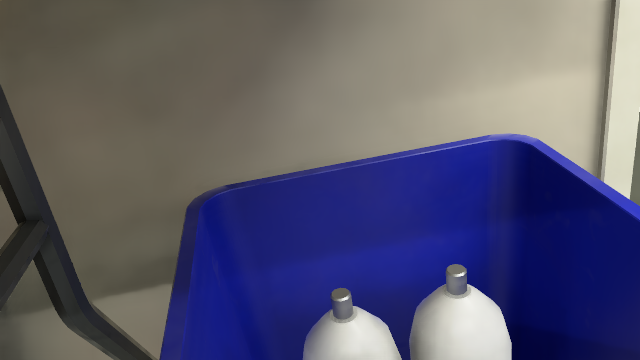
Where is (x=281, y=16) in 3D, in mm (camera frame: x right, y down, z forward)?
(-42, -177, 587)

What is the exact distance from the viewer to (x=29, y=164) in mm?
374

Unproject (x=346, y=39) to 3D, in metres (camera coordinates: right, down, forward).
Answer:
(0.030, -0.157, 0.607)

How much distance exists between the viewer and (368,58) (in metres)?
0.620

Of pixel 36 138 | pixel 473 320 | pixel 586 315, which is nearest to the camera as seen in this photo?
pixel 473 320

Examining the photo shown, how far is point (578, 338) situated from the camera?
0.528 m

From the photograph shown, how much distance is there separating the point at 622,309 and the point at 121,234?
54.1 centimetres

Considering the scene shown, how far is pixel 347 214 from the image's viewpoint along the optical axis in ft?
2.000

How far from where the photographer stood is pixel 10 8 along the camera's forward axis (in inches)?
21.51

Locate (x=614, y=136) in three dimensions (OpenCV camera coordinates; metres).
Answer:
(0.376, -0.056, 0.692)

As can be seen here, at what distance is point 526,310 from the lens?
632mm

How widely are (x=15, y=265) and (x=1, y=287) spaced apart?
2.3 cm

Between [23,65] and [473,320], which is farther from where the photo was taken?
[23,65]

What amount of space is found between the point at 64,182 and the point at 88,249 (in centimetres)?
9.2

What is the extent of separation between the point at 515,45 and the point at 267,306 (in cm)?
42.3

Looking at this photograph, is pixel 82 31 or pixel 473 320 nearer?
pixel 473 320

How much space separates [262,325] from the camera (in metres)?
0.638

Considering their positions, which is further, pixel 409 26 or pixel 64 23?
pixel 409 26

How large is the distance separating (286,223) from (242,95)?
0.154 metres

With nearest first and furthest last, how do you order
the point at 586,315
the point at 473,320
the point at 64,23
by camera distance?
the point at 473,320 → the point at 586,315 → the point at 64,23

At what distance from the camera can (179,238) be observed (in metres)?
0.678

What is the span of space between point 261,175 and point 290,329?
0.618 ft

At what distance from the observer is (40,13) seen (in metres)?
0.552
